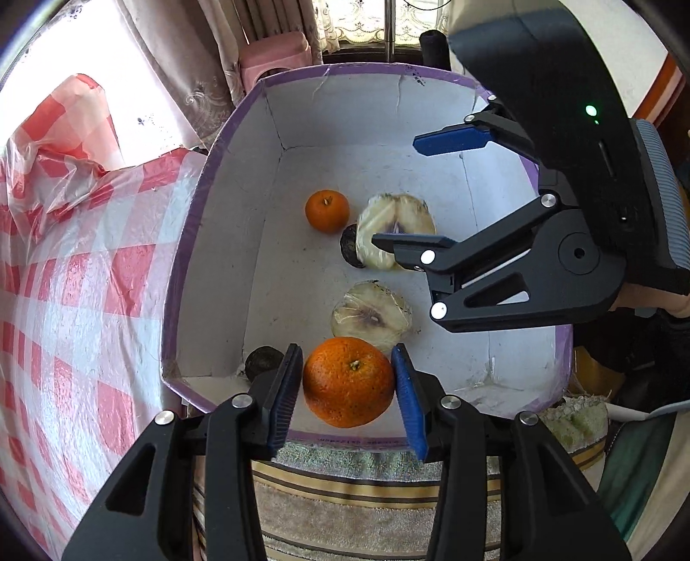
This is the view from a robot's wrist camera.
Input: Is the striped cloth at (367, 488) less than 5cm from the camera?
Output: No.
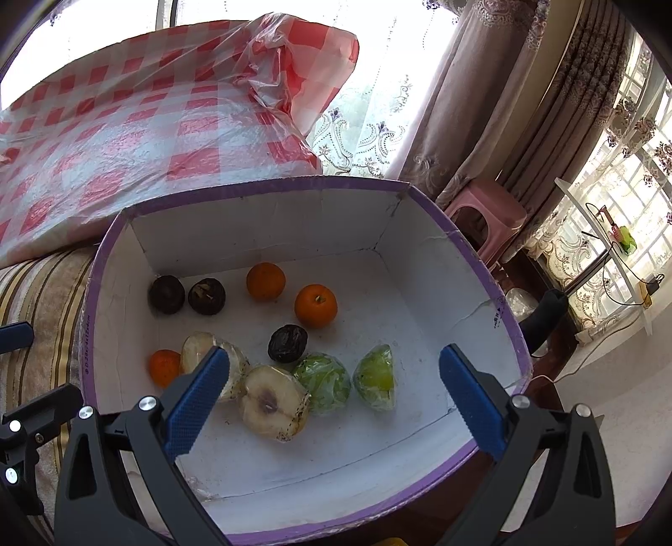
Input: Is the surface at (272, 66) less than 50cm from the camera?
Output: Yes.
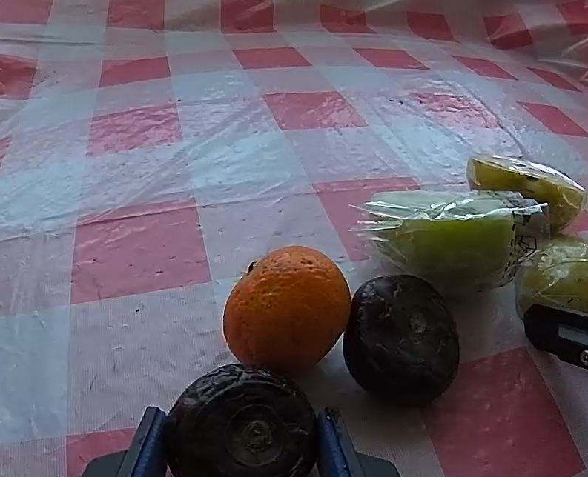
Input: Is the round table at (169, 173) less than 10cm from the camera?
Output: No.
